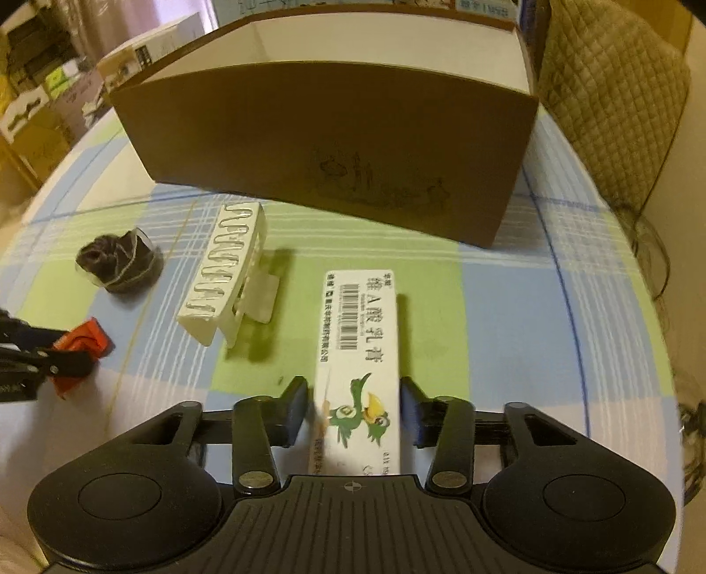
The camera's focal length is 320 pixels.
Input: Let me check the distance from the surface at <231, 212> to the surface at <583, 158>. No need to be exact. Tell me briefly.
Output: approx 0.73 m
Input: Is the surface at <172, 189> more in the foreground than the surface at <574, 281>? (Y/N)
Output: N
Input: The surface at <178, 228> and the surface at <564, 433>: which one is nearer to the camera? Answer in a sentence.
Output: The surface at <564, 433> is nearer the lens.
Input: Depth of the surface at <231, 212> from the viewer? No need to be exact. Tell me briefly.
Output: Depth: 0.19 m.
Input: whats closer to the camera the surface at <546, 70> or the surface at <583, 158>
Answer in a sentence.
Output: The surface at <546, 70> is in front.
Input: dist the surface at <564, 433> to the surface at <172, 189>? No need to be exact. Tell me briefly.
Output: About 0.36 m, straight-line.
